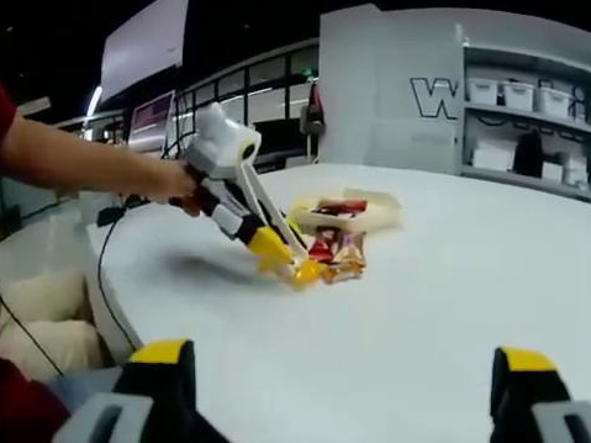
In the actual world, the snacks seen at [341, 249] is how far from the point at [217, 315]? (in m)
0.170 m.

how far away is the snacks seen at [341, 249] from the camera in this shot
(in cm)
32.0 cm.

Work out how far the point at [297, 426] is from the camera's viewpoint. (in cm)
11.9 cm.

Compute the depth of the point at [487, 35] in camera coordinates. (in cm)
150.4 cm.

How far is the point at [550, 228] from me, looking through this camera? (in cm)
35.3 cm.

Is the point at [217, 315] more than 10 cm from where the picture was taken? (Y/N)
Y.

